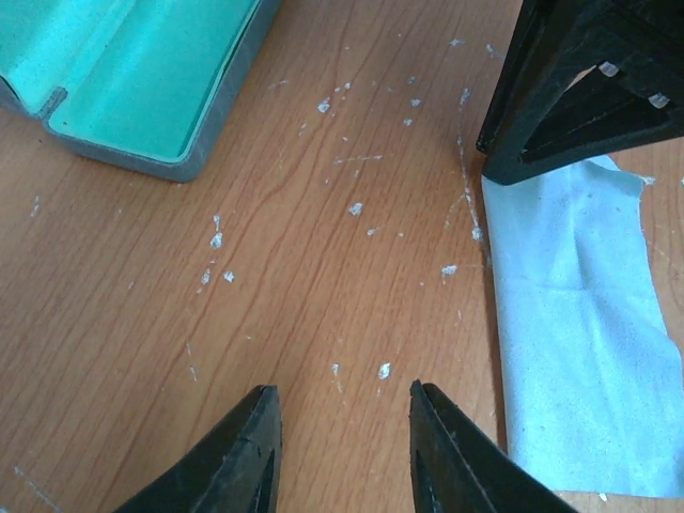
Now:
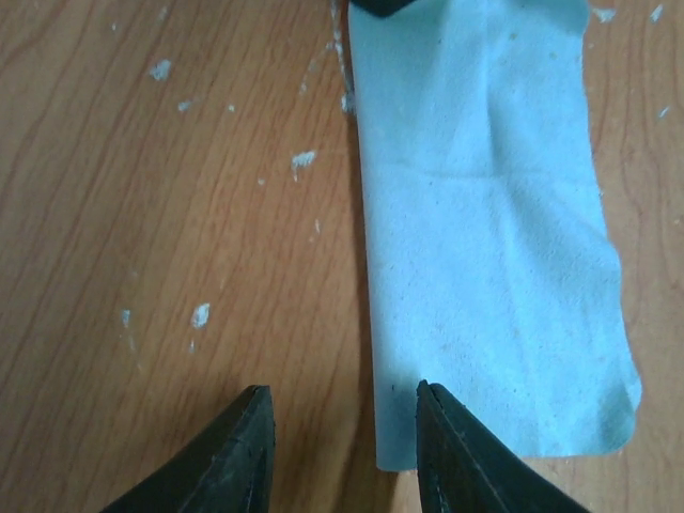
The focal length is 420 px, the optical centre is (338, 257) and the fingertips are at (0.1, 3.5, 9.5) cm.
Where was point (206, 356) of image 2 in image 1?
[388, 399]
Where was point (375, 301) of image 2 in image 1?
[508, 369]
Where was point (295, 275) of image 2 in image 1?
[446, 347]
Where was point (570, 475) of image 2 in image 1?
[652, 510]
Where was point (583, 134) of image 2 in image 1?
[644, 263]
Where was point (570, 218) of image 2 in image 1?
[639, 321]
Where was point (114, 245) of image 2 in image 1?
[328, 320]
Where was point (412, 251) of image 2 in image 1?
[533, 337]
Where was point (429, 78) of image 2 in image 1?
[535, 222]
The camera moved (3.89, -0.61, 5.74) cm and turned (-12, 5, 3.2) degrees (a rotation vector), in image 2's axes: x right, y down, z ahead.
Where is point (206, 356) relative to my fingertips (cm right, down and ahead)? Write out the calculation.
In image 1: (388, 399)
Lens distortion: small
Without the rotation = (388, 399) rotated by (12, -5, -3.2) degrees = (355, 304)
Shift in x = 355 - 206 = 149 px
Pixels from centre = 355 - 338 = 17 px
Depth = (focal length * move right - pixels from centre * move ahead) / shift = (420 * 3.89 - 17 * 5.74) / 149 = (1633.8 - 97.58) / 149 = 1536.22 / 149 = 10.3 cm
Right of the camera = (x - centre x) * depth / focal length = (206 - 338) * 10.3 / 420 = -3.2 cm
Down from the camera = (y - centre y) * depth / focal length = (356 - 257) * 10.3 / 420 = 2.4 cm
Offset = (right, down, depth) - fingertips = (-3.2, 2.4, 10.3) - (0.1, 3.5, 9.5) = (-3.3, -1.1, 0.8) cm
Is that point where the fingertips would close? maybe
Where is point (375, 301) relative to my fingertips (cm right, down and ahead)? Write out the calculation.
In image 1: (508, 369)
Lens distortion: small
Without the rotation = (508, 369) rotated by (12, -5, -3.2) degrees = (465, 269)
Shift in x = 465 - 375 = 90 px
Pixels from centre = 465 - 338 = 127 px
Depth = (focal length * move right - pixels from centre * move ahead) / shift = (420 * 3.89 - 127 * 5.74) / 90 = (1633.8 - 728.98) / 90 = 904.82 / 90 = 10.1 cm
Right of the camera = (x - centre x) * depth / focal length = (375 - 338) * 10.1 / 420 = 0.9 cm
Down from the camera = (y - centre y) * depth / focal length = (301 - 257) * 10.1 / 420 = 1.1 cm
Offset = (right, down, depth) - fingertips = (0.9, 1.1, 10.1) - (0.1, 3.5, 9.5) = (0.8, -2.4, 0.6) cm
Is that point where the fingertips would close? no
